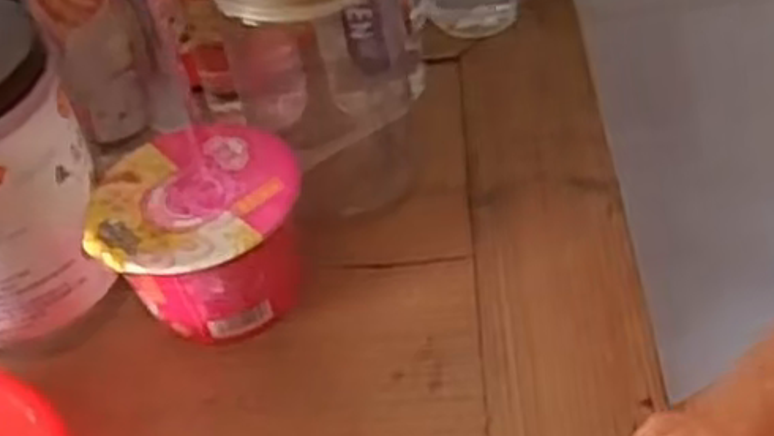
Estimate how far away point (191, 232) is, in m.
0.484
